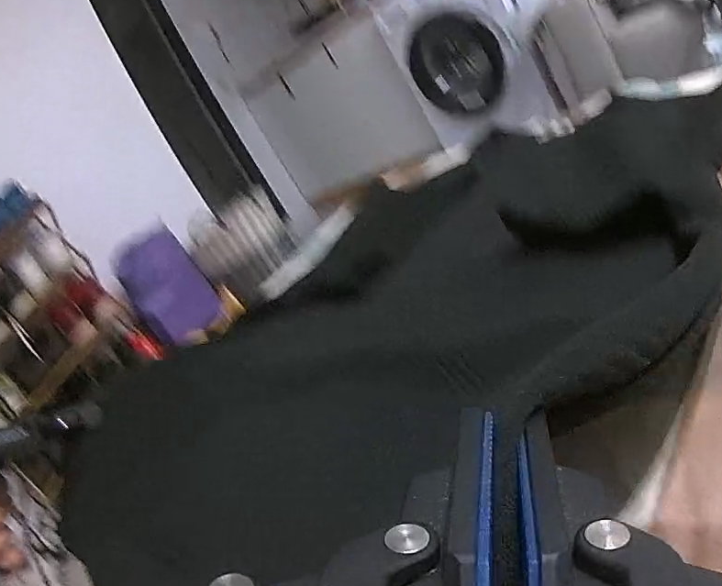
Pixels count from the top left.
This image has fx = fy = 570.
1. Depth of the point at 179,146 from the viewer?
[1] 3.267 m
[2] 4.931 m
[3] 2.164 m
1
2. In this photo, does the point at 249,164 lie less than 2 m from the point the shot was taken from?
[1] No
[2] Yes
1
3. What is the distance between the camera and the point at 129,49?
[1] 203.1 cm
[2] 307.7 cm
2
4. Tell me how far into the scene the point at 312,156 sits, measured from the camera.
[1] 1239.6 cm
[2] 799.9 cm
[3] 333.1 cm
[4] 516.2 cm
3
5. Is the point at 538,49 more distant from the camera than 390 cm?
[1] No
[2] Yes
1
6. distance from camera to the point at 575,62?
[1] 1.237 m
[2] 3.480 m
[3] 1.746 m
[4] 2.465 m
3
